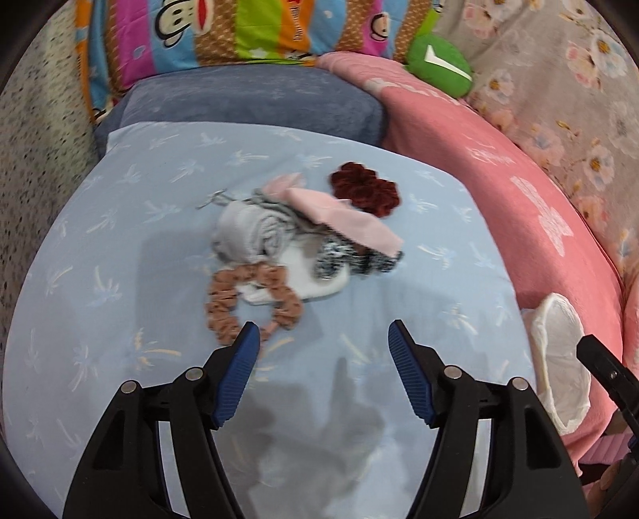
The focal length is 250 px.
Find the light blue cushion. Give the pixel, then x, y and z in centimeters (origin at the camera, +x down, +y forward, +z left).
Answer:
(120, 256), at (-0.5, 18.2, 20.3)

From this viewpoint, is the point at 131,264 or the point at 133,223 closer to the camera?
the point at 131,264

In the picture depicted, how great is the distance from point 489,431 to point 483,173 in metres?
0.468

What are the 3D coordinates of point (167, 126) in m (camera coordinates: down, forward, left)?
(-0.238, 0.321, 0.278)

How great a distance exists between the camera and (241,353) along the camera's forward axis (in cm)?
9.2

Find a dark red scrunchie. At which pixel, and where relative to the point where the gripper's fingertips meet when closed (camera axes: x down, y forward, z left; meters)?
[366, 188], offset (-0.120, 0.144, -0.048)

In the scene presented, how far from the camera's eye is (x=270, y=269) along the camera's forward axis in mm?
187

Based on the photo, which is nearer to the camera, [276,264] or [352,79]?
[276,264]

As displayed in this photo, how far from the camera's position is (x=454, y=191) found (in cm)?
38.6

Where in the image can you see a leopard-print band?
[352,256]

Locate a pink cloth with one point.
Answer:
(344, 218)

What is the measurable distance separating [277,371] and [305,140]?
328mm

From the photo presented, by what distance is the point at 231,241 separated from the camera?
0.564ft

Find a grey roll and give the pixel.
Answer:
[252,236]

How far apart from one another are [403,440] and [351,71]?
3.055ft

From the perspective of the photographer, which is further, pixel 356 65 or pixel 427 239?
pixel 356 65

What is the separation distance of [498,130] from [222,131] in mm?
1059

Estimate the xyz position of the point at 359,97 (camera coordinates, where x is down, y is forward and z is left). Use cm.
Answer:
(-46.8, 58.6, -9.9)

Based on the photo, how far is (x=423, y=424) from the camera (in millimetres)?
164

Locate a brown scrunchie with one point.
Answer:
(248, 298)

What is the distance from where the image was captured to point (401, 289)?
0.237 meters

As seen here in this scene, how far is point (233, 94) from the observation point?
0.428 metres

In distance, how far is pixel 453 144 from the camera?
0.459 metres
